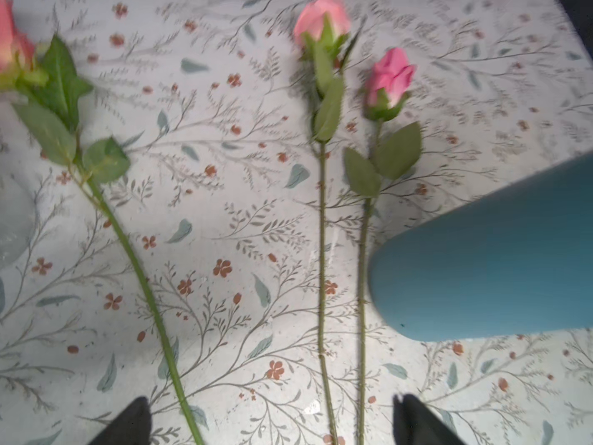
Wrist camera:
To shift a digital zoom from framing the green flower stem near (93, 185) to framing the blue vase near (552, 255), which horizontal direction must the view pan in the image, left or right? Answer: right
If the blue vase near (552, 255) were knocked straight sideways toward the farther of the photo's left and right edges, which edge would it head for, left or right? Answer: left
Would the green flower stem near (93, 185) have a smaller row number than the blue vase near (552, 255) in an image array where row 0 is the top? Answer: yes
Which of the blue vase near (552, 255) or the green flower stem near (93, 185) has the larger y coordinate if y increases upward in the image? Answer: the green flower stem
